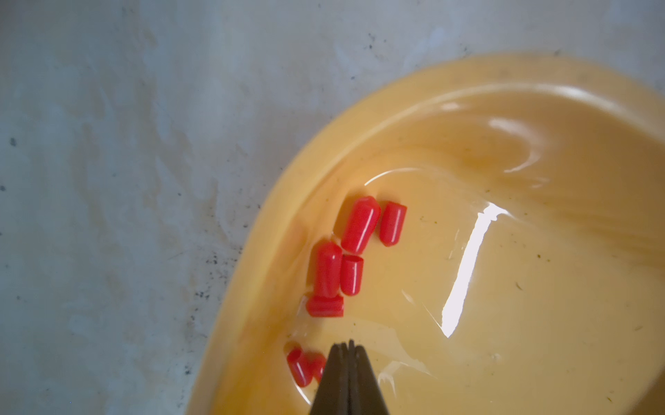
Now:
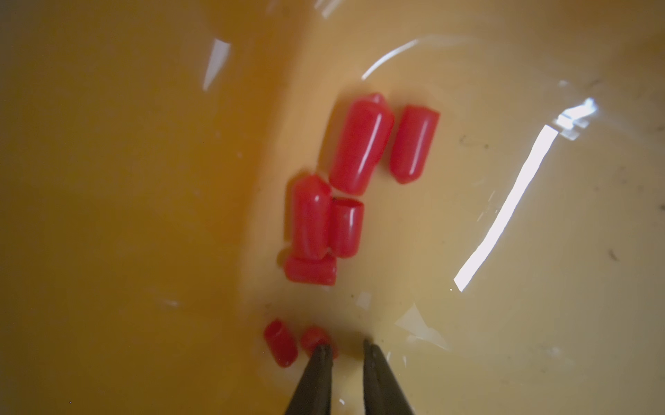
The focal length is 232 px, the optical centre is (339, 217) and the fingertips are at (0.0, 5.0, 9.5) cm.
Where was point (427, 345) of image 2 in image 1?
[410, 370]
